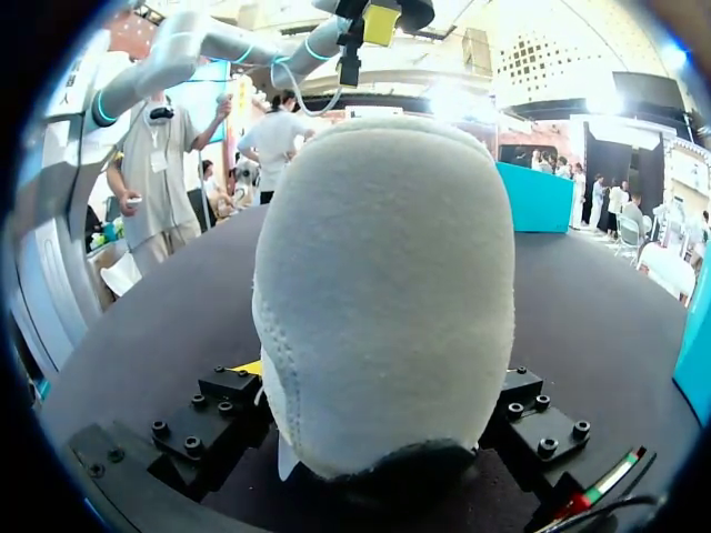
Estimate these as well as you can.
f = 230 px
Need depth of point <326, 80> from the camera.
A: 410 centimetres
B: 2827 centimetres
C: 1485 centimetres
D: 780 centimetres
A
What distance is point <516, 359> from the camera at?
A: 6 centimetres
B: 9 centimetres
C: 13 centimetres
C
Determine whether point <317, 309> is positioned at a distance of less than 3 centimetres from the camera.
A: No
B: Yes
A
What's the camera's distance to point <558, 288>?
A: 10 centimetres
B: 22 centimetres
B
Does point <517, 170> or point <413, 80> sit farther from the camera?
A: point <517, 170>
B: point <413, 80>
B
